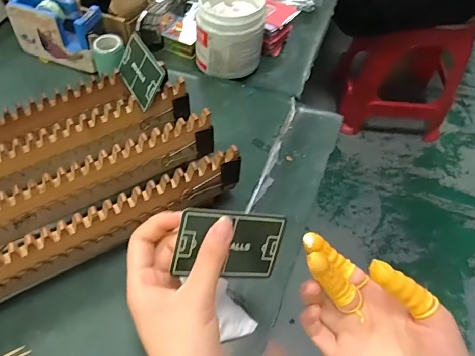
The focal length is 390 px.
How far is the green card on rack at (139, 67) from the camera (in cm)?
42.9
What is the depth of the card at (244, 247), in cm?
28.8
